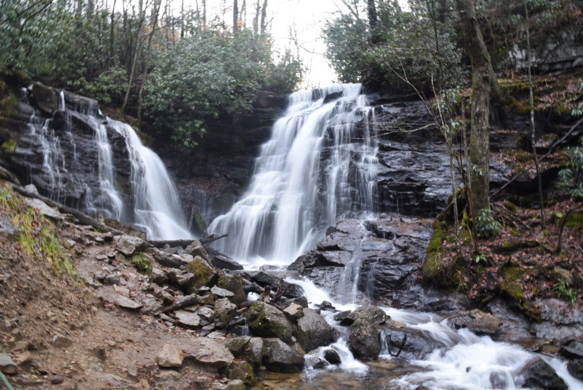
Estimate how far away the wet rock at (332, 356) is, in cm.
609.0
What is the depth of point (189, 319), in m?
5.758
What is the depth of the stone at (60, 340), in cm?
392.2
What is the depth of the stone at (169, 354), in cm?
457.8
